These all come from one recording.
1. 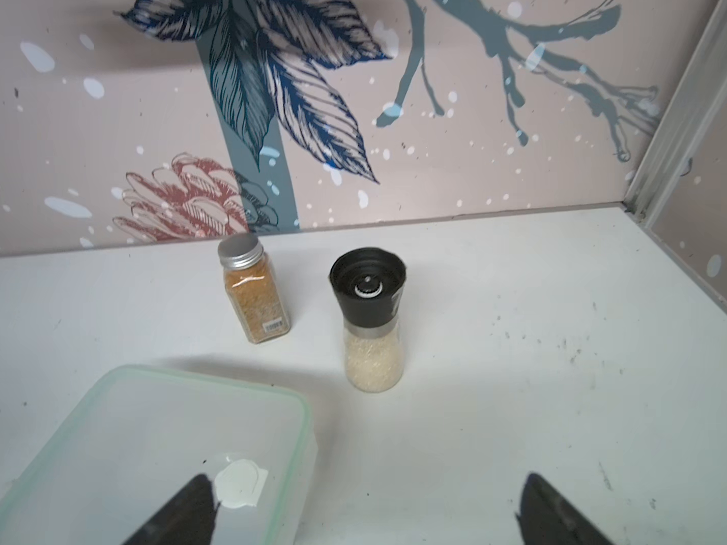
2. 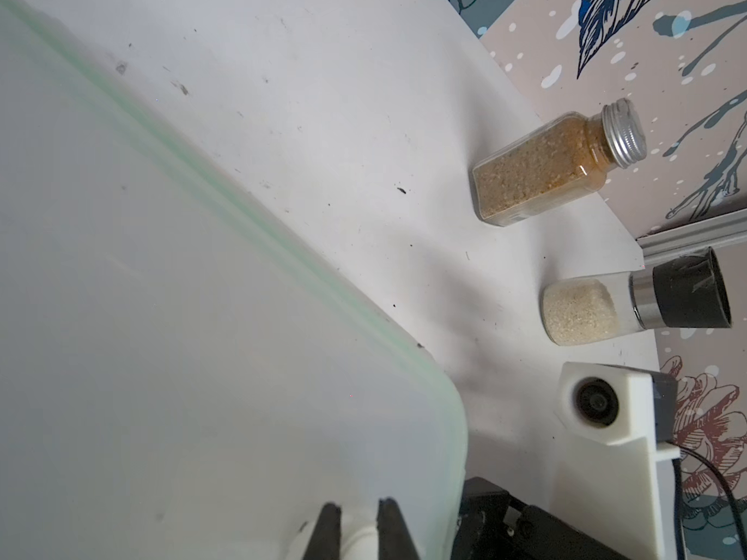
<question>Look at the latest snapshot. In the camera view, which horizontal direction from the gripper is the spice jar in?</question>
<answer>Right</answer>
